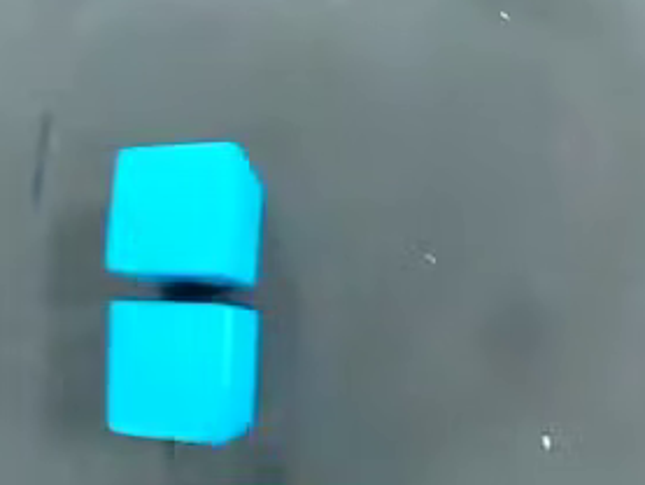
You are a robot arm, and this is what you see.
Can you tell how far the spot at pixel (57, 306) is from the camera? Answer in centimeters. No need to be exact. That's 13 cm.
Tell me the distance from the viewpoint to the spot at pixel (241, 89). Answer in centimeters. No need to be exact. The camera is 14 cm from the spot at pixel (241, 89).
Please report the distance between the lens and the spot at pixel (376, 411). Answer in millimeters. I'd say 125 mm.
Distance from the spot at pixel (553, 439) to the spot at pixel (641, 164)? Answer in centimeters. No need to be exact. Roughly 9 cm.
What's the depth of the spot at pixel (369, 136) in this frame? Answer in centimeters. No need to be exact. Close to 14 cm.
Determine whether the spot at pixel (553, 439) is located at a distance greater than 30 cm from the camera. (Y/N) N
